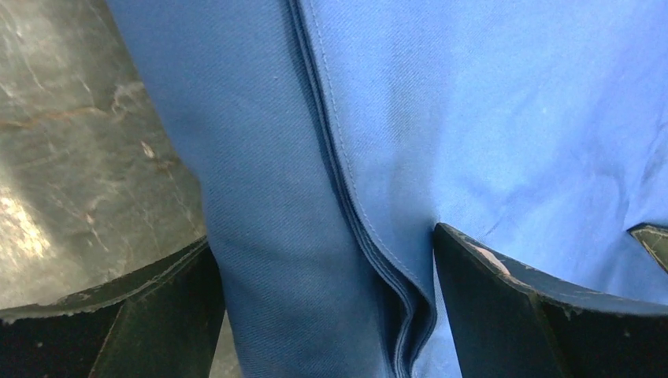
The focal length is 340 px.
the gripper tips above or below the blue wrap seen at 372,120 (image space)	Below.
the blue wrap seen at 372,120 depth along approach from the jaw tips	0.5 centimeters.
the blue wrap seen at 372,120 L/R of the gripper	Right.
